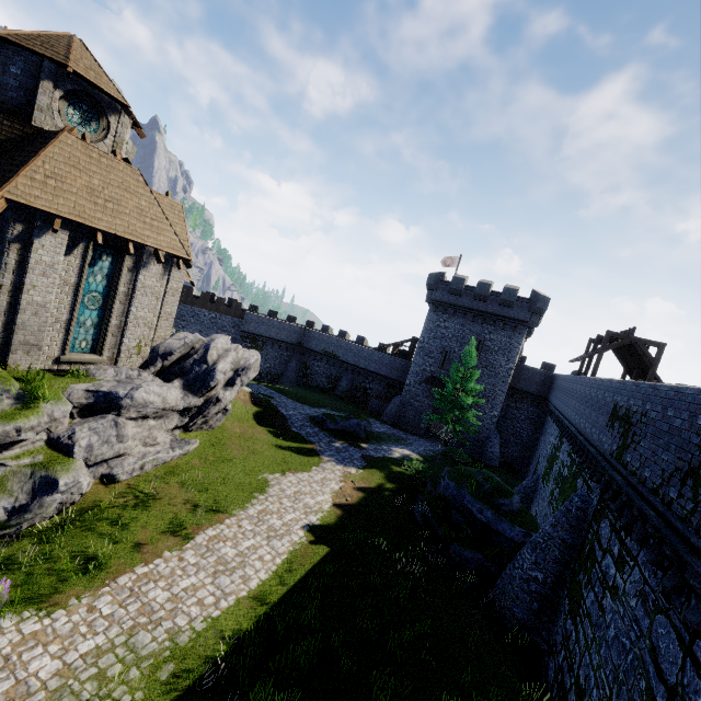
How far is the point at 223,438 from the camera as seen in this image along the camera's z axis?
20.6 meters

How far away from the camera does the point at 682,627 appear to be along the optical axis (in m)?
6.07

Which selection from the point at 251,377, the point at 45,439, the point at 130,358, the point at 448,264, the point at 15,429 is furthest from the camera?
the point at 448,264

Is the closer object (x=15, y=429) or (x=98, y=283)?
(x=15, y=429)

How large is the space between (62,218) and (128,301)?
407cm

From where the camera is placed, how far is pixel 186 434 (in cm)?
1859

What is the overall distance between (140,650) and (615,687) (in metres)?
11.0

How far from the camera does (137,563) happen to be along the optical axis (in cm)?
1116

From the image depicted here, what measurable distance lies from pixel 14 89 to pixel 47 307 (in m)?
9.01

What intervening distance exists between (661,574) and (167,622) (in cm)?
1203

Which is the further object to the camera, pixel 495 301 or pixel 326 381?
pixel 326 381

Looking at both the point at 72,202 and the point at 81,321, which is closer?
the point at 72,202

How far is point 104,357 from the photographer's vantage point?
1556 centimetres

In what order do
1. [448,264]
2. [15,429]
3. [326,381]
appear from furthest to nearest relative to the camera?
[326,381] → [448,264] → [15,429]

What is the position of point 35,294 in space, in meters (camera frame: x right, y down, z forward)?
(-11.41, -2.04, 12.70)

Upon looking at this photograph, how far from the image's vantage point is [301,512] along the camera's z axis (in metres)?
16.7

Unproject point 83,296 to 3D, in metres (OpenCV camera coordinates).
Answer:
(-10.96, -2.23, 14.40)

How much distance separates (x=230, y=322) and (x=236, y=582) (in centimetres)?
3806

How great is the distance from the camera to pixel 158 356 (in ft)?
57.7

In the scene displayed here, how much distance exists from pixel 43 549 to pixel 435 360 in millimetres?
32916

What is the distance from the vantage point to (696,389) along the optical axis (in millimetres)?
7195

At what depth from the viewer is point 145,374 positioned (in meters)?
16.3

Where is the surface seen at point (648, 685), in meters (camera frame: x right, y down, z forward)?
(5.48, 6.14, 6.43)
